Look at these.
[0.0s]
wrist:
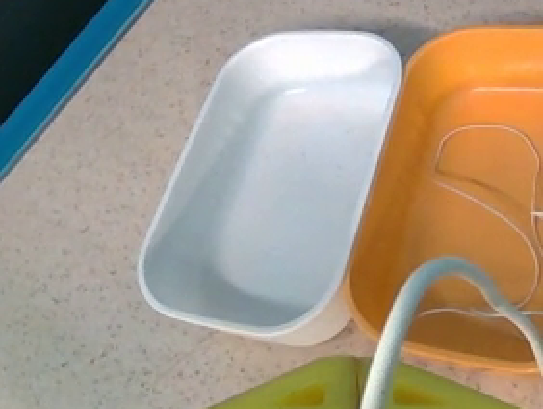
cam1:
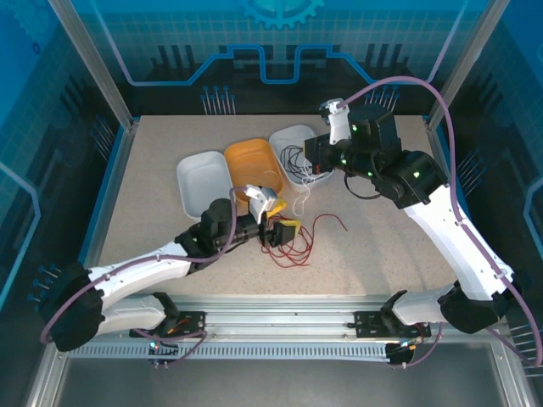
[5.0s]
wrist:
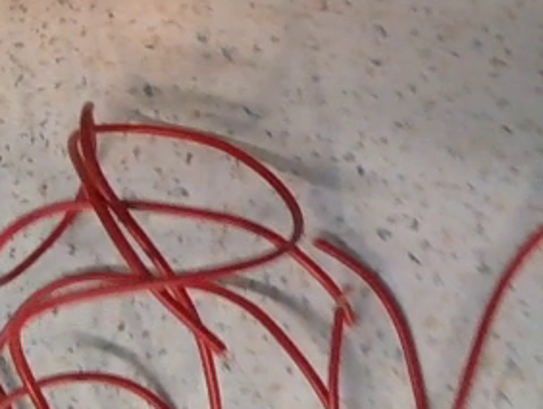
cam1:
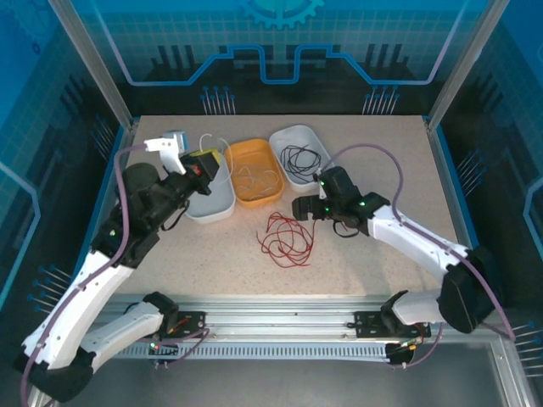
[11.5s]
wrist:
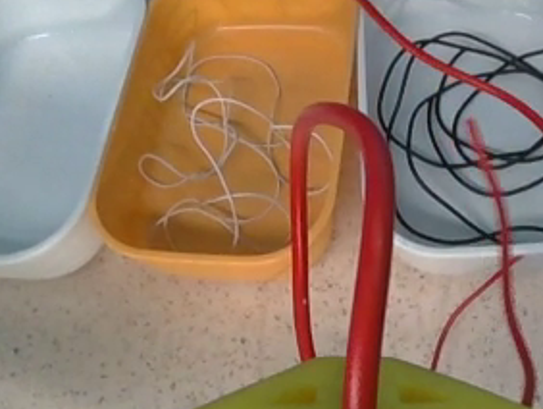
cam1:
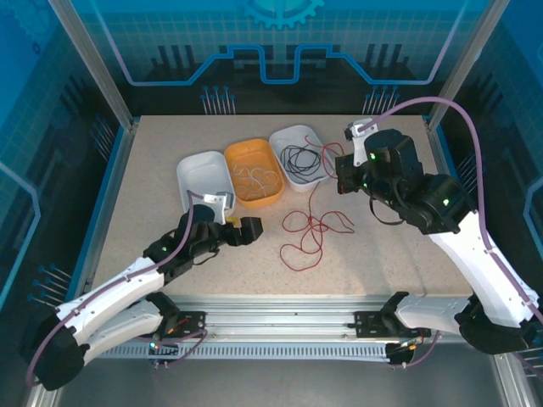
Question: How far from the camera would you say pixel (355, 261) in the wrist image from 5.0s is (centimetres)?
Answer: 23.4cm

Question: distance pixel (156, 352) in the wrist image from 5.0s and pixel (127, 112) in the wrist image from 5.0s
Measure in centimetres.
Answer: 8.2cm

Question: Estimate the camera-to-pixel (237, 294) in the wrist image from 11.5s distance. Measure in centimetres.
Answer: 52.7cm

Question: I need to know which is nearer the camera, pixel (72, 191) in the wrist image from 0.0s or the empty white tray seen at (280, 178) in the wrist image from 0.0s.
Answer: the empty white tray seen at (280, 178) in the wrist image from 0.0s

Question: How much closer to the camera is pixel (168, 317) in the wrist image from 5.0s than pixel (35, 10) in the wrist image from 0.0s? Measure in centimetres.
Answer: 53.8cm

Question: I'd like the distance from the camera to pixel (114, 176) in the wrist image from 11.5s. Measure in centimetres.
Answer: 52.6cm

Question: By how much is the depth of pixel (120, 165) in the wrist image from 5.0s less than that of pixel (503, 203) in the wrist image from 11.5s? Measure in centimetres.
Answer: 24.0cm

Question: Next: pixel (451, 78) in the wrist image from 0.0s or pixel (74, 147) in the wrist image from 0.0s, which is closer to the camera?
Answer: pixel (451, 78) in the wrist image from 0.0s

